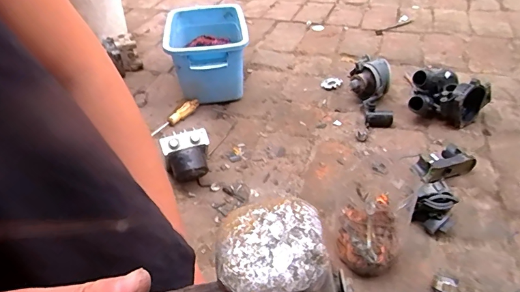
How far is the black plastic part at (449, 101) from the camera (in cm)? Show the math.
Edge pixels: (412, 76), (489, 102)
Actual size ≈ 17.8 cm
Apparent size = √((489 - 412)² + (102 - 76)²) = 81 px
Focal length ≈ 390 px
Distance from the camera = focal length × actual size / apparent size = 390 × 17.8 / 81 = 85.7 cm
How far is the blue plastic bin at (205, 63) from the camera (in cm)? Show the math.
Edge pixels: (207, 5), (206, 103)
Actual size ≈ 25.9 cm
Apparent size = √((207 - 206)² + (103 - 5)²) = 98 px
Distance from the camera = focal length × actual size / apparent size = 390 × 25.9 / 98 = 103.1 cm
